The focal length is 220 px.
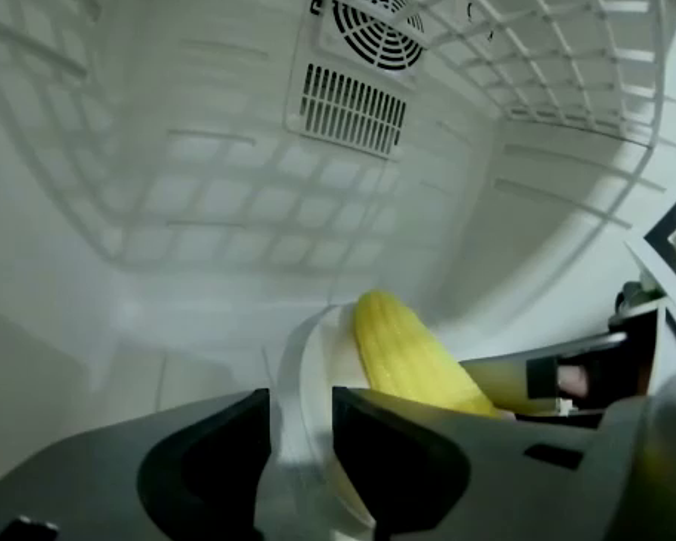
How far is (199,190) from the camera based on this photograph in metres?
0.128

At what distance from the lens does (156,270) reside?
13.3 centimetres

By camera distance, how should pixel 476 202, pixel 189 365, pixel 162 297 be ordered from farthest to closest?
1. pixel 476 202
2. pixel 162 297
3. pixel 189 365

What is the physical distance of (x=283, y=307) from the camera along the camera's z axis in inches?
7.57

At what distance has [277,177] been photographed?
15.0 centimetres

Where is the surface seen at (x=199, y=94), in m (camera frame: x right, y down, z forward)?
(-0.081, -0.112, 0.102)

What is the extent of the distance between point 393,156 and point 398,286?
137mm

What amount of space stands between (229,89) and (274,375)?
0.189m

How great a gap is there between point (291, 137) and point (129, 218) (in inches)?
4.96

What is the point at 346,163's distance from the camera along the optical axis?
0.554 ft

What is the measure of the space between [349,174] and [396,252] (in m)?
0.096

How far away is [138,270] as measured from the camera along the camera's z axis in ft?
0.413

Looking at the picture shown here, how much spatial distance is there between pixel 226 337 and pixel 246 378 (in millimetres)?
39

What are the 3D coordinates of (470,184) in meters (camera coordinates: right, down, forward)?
(0.150, -0.096, 0.231)

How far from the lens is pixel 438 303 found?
0.273 meters

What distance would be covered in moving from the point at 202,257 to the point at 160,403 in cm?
10.4

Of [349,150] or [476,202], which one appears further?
[476,202]

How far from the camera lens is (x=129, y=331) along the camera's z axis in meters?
0.116

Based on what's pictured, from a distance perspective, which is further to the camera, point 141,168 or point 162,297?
point 162,297

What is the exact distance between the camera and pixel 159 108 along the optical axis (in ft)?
0.309

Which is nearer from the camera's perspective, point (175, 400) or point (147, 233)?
point (175, 400)

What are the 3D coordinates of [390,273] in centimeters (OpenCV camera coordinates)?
(5.6, 0.3, 24.0)

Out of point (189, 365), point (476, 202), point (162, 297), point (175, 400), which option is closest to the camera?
point (175, 400)
